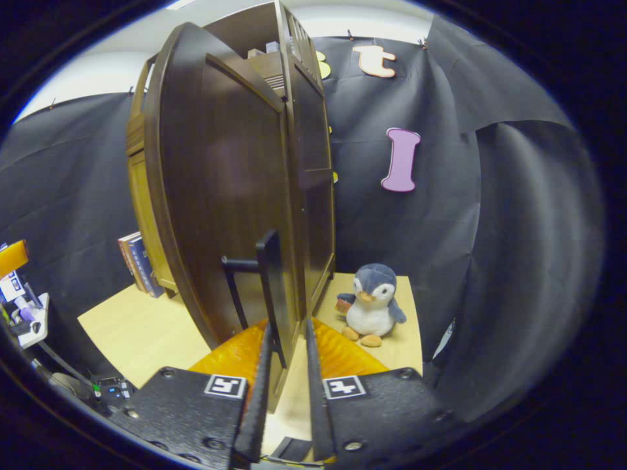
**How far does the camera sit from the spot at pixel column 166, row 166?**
3.4 inches

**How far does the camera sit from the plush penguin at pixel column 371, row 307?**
17.5 inches

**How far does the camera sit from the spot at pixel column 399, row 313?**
16.6 inches

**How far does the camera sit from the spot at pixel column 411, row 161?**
29.1 inches

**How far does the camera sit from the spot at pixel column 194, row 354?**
16.0 inches

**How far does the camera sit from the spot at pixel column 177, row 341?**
17.5 inches

